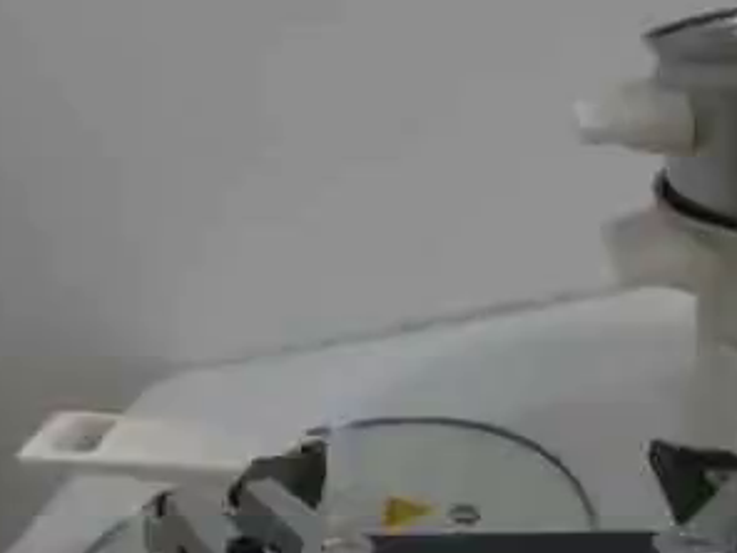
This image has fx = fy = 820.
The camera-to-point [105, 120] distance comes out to 0.696 meters.
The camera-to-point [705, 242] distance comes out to 0.315 meters.
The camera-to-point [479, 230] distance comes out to 0.688 meters.
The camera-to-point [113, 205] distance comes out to 0.719 meters.
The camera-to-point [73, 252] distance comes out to 0.736 meters.
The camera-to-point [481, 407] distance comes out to 0.556 meters.
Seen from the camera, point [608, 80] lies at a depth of 0.637 meters.
